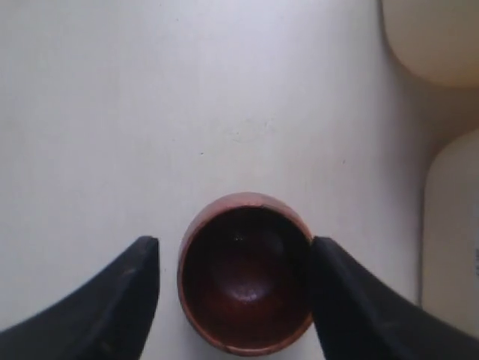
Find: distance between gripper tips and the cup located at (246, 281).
115mm
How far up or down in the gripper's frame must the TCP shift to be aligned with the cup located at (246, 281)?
75mm down
